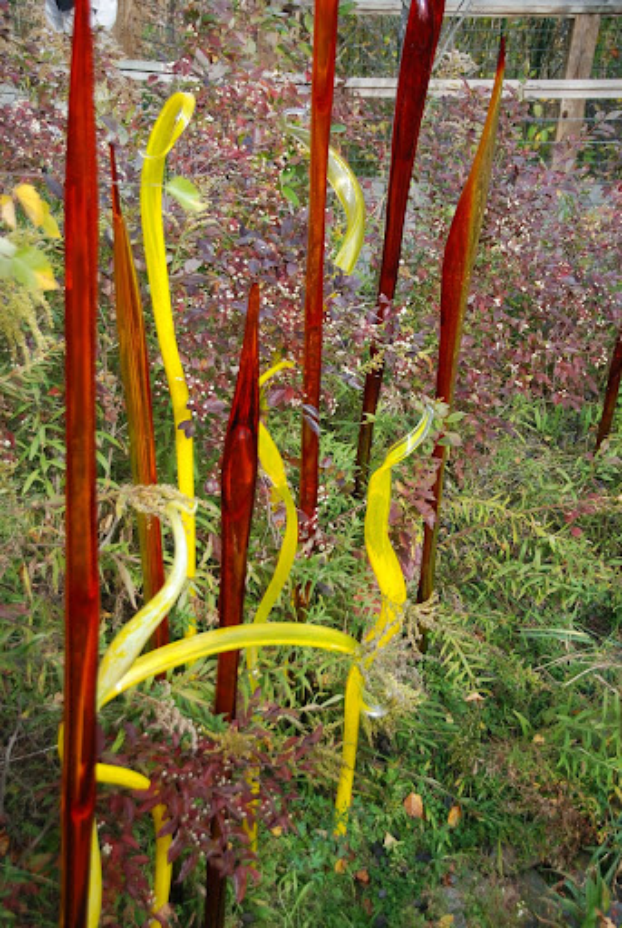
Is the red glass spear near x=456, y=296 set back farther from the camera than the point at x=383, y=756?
no
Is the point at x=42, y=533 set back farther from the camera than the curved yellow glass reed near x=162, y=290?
yes
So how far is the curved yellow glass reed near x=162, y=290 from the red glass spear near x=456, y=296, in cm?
Around 78.3 cm, point to point.
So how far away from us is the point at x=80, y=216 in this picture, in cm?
Roughly 208.6 cm.
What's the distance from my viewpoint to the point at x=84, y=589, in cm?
Around 220.3 cm.
